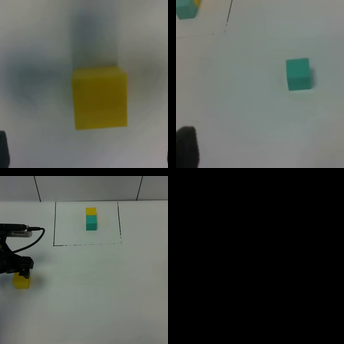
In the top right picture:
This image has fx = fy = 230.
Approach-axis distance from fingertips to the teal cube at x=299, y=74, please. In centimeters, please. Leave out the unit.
26.1
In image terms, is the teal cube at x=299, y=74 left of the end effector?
No
